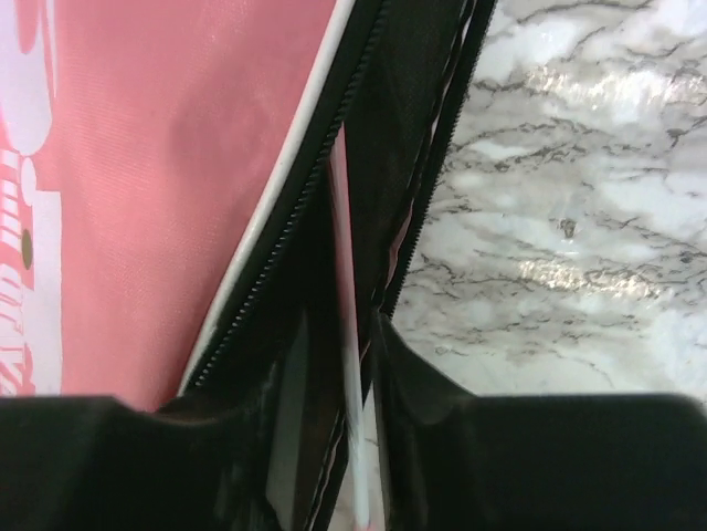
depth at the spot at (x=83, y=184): 4.6 inches
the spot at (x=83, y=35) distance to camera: 4.2 inches
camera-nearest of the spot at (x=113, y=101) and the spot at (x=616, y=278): The spot at (x=113, y=101)
